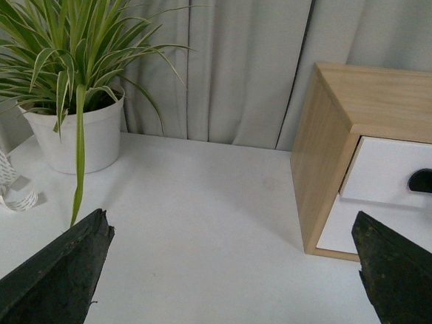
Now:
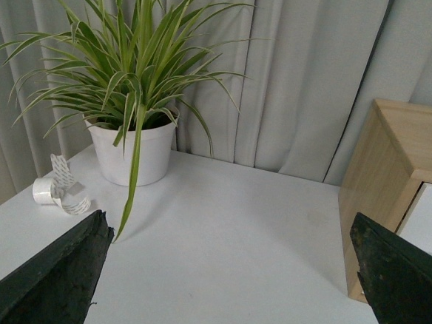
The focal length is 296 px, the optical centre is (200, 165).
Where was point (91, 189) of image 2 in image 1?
[37, 182]
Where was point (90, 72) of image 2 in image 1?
[16, 53]
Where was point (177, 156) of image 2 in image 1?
[128, 138]
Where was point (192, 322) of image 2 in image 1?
[158, 301]
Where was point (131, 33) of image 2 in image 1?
[59, 6]
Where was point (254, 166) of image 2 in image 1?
[207, 140]
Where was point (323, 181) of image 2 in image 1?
[275, 148]
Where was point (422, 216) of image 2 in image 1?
[363, 168]
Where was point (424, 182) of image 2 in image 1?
[362, 135]
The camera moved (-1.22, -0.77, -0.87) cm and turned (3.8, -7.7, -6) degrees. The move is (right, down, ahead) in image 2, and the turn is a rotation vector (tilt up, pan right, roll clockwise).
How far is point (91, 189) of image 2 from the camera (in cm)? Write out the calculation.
Same point in image 1: (37, 182)
Lens distortion: small
Corrected for the turn = (37, 182) rotated by (-3.8, 7.7, 6) degrees = (83, 186)
Parallax in x = 83 − 91 = -8 px, too small to triangulate
Estimated depth ≈ 58.1 cm
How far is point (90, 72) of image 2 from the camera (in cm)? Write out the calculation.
Same point in image 1: (16, 53)
Lens distortion: small
Corrected for the turn = (16, 53) rotated by (-3.8, 7.7, 6) degrees = (81, 67)
Parallax in x = 81 − 90 = -9 px, too small to triangulate
Estimated depth ≈ 48.1 cm
